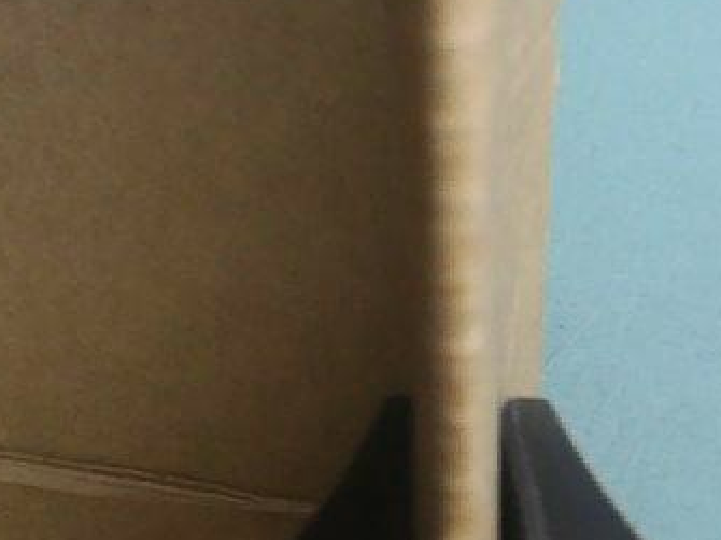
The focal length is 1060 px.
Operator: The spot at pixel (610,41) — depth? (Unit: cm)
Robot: 41.7 cm
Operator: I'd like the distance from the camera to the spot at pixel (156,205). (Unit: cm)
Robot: 19.0 cm
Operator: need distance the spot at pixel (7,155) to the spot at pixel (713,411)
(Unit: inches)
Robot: 11.0 in
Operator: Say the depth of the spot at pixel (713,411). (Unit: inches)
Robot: 15.1 in
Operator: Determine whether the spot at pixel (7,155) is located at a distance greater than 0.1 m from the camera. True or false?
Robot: true
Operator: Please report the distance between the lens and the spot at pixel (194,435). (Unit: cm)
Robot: 20.7 cm
